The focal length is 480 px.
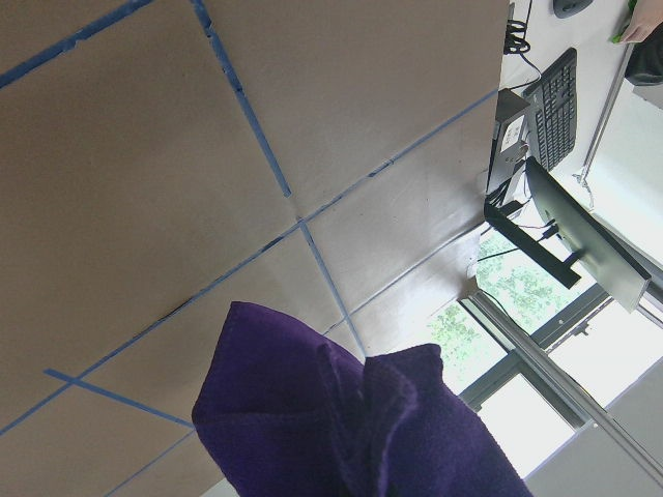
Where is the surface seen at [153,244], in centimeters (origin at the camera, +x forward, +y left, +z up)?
(59.7, 22.1, 0.8)

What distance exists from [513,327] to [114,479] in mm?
1085

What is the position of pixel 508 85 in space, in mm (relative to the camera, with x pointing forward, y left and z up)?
(996, -364, 343)

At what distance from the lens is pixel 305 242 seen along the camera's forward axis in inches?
30.95

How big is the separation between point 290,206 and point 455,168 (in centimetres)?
36.6

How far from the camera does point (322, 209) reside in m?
0.751

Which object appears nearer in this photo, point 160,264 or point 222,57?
point 222,57

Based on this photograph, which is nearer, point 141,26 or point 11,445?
point 141,26

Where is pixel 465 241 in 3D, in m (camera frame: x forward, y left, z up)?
(1.191, -0.330, 0.024)

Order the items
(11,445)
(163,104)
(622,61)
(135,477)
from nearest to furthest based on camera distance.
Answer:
(163,104) → (11,445) → (135,477) → (622,61)

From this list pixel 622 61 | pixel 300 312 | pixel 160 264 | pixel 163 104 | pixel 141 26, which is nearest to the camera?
pixel 141 26

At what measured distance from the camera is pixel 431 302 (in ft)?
4.465

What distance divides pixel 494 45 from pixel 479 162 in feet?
0.869

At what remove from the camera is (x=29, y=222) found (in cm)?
47.9

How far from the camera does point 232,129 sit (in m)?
0.545

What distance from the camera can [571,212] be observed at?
3.109 feet

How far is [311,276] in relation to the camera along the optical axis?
87.4 centimetres

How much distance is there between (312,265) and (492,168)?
19.76 inches

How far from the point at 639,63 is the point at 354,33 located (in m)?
1.038

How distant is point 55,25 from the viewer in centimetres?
37.6

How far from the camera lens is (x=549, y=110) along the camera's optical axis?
1156 mm

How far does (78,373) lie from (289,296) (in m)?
0.356

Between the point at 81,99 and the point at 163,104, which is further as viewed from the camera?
the point at 163,104
